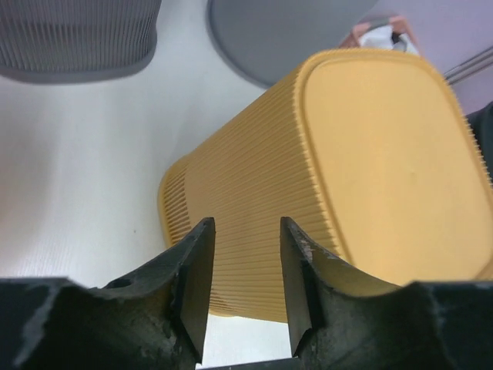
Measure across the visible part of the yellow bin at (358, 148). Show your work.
Real span ≈ 36.4 cm
Opposite edges: (160, 216), (477, 150)
Span in the image = √((477 − 160)² + (216 − 150)²) = 324 px
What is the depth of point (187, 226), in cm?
34.2
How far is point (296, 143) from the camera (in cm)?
18.4
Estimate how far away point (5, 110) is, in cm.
35.9
